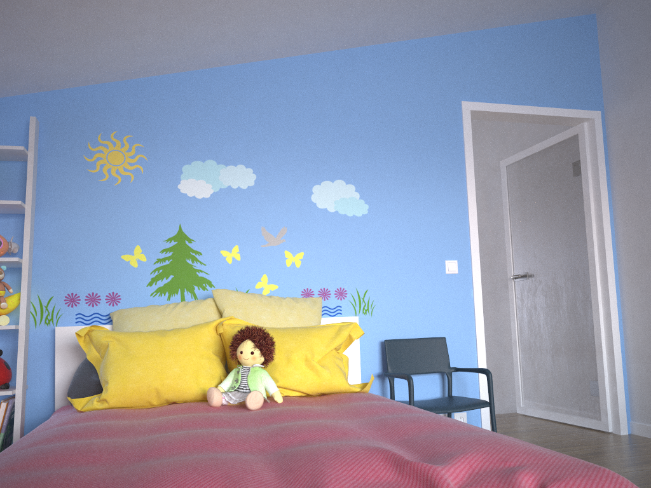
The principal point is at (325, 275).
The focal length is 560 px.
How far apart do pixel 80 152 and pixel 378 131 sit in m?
1.66

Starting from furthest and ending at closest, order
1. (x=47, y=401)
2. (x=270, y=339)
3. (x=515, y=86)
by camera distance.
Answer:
(x=515, y=86) > (x=47, y=401) > (x=270, y=339)

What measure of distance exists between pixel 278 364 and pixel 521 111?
2.40 metres

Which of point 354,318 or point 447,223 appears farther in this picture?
point 447,223

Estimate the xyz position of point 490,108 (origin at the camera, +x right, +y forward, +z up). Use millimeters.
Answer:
(1043, 3560, 1050)

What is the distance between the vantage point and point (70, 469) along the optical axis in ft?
4.17

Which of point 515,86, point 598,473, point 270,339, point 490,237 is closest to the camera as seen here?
point 598,473

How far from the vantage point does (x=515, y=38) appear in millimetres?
3675

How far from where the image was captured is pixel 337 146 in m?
3.28

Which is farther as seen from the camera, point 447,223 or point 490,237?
point 490,237

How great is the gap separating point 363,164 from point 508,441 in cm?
220

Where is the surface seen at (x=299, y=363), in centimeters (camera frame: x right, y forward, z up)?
(-11, 236, -37)

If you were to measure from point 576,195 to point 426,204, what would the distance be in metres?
1.25

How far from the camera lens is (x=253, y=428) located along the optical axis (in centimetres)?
173

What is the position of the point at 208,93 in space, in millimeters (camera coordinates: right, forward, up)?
(-646, 3117, 1004)

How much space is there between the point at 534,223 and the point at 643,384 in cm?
139

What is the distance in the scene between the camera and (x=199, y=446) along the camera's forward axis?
4.72ft

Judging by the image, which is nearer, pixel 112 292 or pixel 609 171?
pixel 112 292

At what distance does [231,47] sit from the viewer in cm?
296

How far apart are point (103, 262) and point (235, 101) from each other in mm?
1136

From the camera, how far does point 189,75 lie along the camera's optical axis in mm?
3099

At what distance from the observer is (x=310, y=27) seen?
117 inches

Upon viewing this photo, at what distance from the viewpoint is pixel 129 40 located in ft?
8.61
